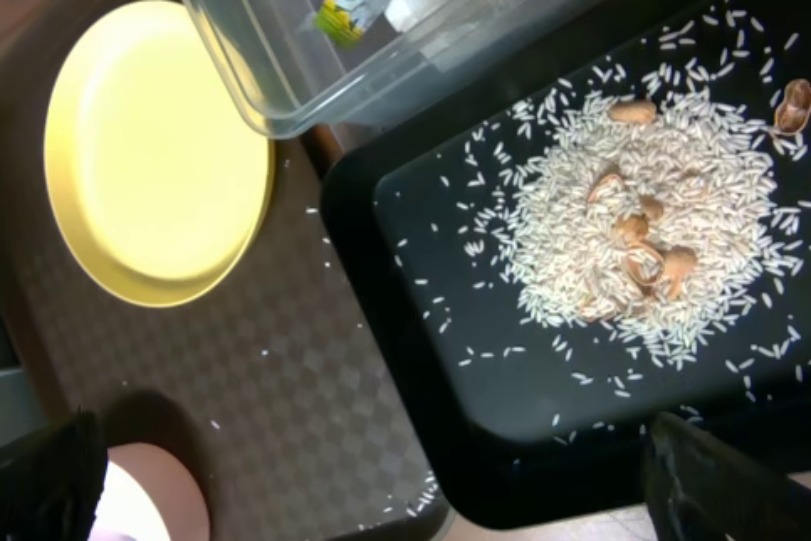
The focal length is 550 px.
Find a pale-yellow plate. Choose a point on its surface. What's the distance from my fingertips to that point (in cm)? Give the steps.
Where the fingertips would meet: pixel (364, 460), depth ≈ 9.5 cm
Pale-yellow plate: pixel (160, 163), depth ≈ 35.0 cm
Forward = object depth − fingertip depth = 35.0 − 9.5 = 25.5 cm
Right of the fingertips ≈ -13.2 cm
Down from the fingertips ≈ -9.7 cm
Distance = √(forward² + right² + down²) = √(25.5² + (-13.2)² + (-9.7)²) = 30.3 cm
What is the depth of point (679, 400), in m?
0.240
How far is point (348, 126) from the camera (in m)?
0.292
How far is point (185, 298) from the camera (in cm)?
34.0
